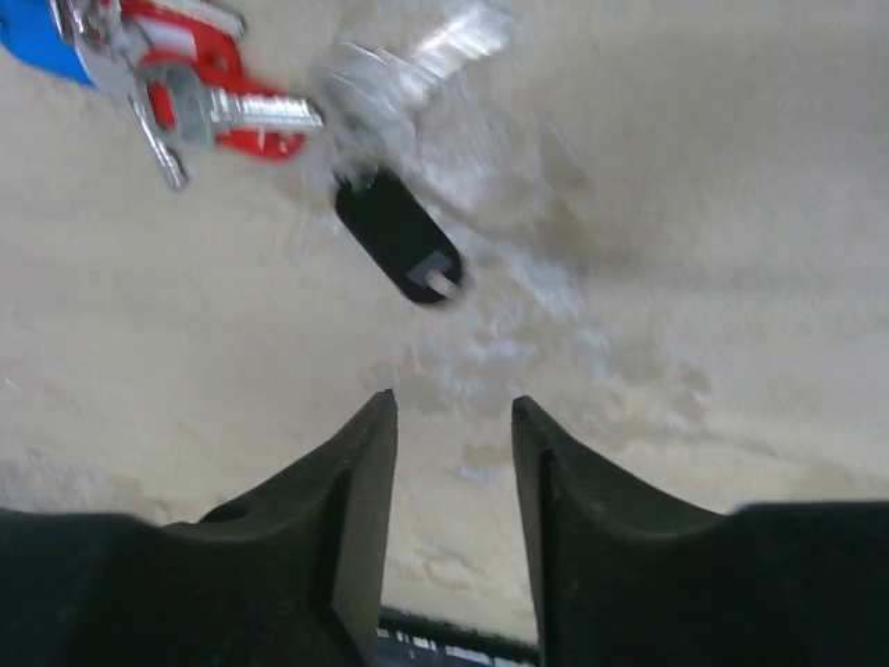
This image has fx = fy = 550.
In a top-to-bottom list of what's in the photo, would the blue-tagged key at <42, 38> be placed ahead of the black-tagged key at <378, 209>?
yes
Sliding the black-tagged key at <378, 209> straight sideways in the image until it meets the blue-tagged key at <42, 38>, which direction would it travel: left or right?
left
Someone meant to say 'the right one' of the black-tagged key at <378, 209> and the blue-tagged key at <42, 38>, as the camera sees them, but said 'the left one' by mistake. Which did they intend, the black-tagged key at <378, 209> or the blue-tagged key at <42, 38>?
the black-tagged key
